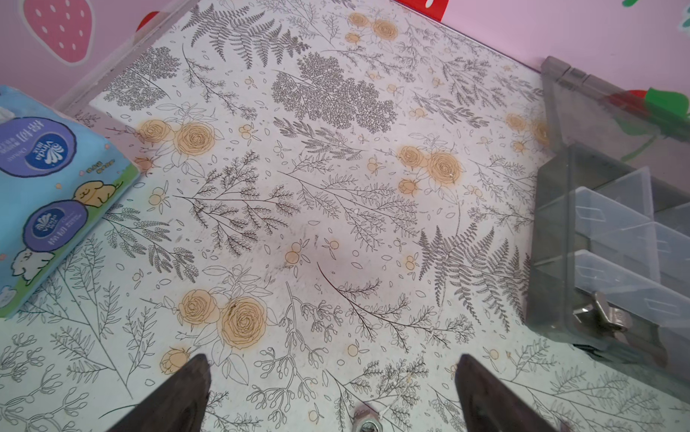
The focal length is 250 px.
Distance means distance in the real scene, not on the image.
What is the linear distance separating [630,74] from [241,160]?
0.572 metres

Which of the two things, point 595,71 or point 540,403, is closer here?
point 540,403

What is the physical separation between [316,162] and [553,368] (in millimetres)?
303

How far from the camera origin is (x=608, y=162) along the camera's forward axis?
294 mm

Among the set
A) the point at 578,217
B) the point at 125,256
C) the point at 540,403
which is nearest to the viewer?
the point at 125,256

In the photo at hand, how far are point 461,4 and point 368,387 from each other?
1.702 ft

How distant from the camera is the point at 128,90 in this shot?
0.883ft

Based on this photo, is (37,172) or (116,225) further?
(116,225)

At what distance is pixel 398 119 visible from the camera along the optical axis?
1.065ft

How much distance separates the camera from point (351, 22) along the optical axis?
37.5 centimetres

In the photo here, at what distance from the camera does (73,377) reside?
0.576 ft

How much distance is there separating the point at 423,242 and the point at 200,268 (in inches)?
8.61

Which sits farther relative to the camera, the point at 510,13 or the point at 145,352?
the point at 510,13

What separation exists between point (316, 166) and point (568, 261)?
25.3 cm

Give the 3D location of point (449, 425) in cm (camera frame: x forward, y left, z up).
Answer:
(21.2, -8.8, -16.5)

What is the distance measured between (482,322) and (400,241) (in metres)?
0.106

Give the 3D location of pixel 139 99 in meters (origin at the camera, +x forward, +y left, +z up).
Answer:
(0.268, 0.224, 0.119)

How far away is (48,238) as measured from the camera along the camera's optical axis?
0.577 feet

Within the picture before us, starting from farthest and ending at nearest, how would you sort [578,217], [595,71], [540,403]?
[595,71] > [578,217] > [540,403]

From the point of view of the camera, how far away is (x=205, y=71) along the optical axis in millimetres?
297

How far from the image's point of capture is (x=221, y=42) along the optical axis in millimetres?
318

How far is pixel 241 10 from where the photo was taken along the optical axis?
343mm

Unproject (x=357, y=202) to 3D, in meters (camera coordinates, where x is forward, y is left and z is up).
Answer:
(0.271, -0.012, 0.012)
